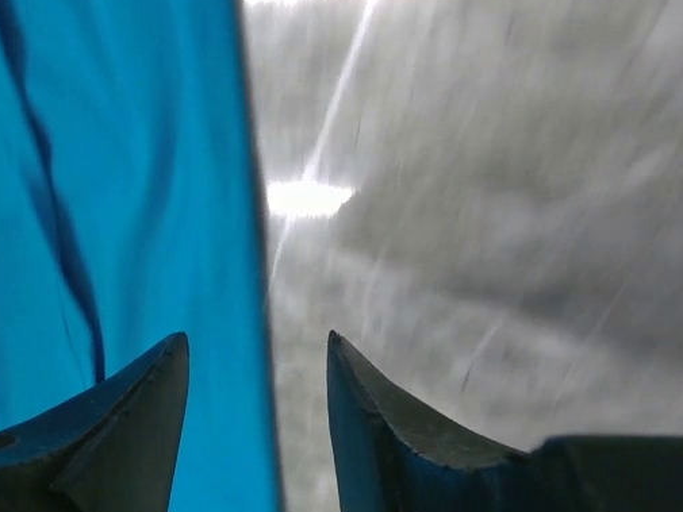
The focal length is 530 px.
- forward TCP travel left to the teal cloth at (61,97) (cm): 10.8
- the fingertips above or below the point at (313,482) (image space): above
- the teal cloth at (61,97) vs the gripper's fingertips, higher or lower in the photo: higher
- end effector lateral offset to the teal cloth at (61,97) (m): left 0.080
